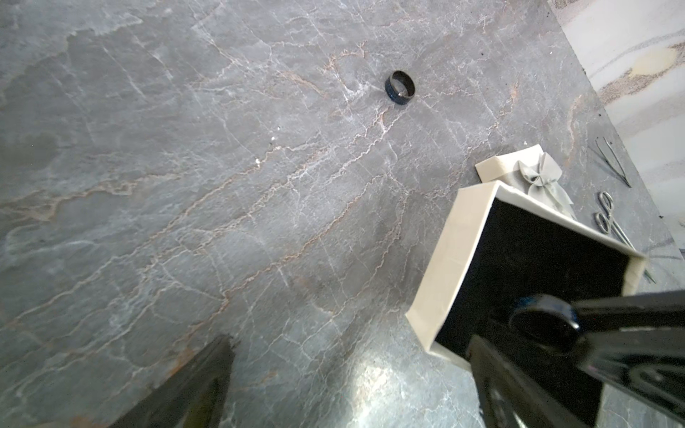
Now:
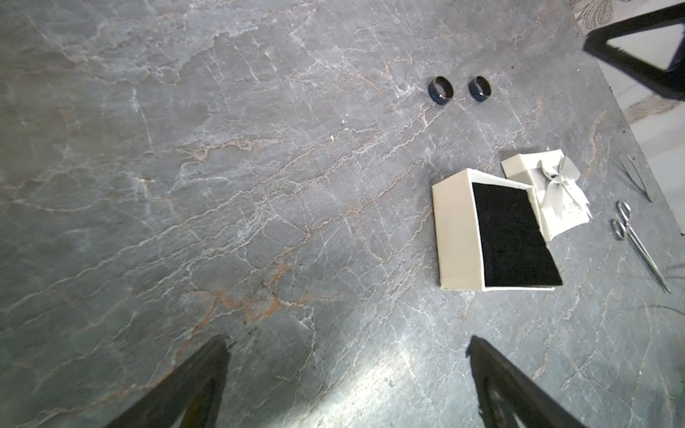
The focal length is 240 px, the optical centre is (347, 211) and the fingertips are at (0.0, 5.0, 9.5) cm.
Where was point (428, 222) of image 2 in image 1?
[391, 252]
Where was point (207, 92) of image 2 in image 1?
[56, 118]
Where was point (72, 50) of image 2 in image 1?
out of view
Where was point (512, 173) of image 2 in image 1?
[489, 178]
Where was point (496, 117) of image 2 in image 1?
[467, 113]
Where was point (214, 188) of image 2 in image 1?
[67, 259]
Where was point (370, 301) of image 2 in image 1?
[317, 373]
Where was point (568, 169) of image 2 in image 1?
[549, 168]
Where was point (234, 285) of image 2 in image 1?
[105, 401]
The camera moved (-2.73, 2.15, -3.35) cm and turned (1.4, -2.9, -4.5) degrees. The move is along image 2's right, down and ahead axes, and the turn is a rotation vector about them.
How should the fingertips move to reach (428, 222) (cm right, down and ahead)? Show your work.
In image 1: (391, 252)
Lens distortion: small
Corrected for the turn = (391, 252) rotated by (-1.4, 2.9, 4.5) degrees = (400, 262)
Parallax in y = 262 - 222 = 40 px
Pixels from centre = 262 - 211 = 51 px
Depth = (focal length * move down - pixels from centre * move ahead) / parallax = (240 * 2.15 - 51 * (-3.35)) / 40 = (516 - (-170.85)) / 40 = 686.85 / 40 = 17.2 cm
Right of the camera = (x - centre x) * depth / focal length = (428 - 347) * 17.2 / 240 = 5.8 cm
Down from the camera = (y - centre y) * depth / focal length = (222 - 211) * 17.2 / 240 = 0.8 cm
Offset = (right, down, depth) - fingertips = (5.8, 0.8, 17.2) - (0.0, 5.0, 9.5) = (5.8, -4.2, 7.7) cm
Is that point where the fingertips would close? no
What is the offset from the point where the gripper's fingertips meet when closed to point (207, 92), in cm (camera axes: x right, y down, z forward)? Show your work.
In image 1: (56, 118)
Lens distortion: small
Corrected for the turn = (56, 118) rotated by (-1.4, 2.9, 4.5) degrees = (94, 109)
Parallax in x = 94 - 207 = -113 px
Pixels from centre = 94 - 347 = -253 px
Depth = (focal length * move right - pixels from centre * move ahead) / parallax = (240 * (-2.73) - (-253) * (-3.35)) / (-113) = (-655.2 - 847.55) / (-113) = -1502.75 / (-113) = 13.3 cm
Right of the camera ≈ -7.8 cm
Down from the camera ≈ -6.2 cm
Offset = (right, down, depth) - fingertips = (-7.8, -6.2, 13.3) - (0.0, 5.0, 9.5) = (-7.8, -11.2, 3.8) cm
Is that point where the fingertips would close? no
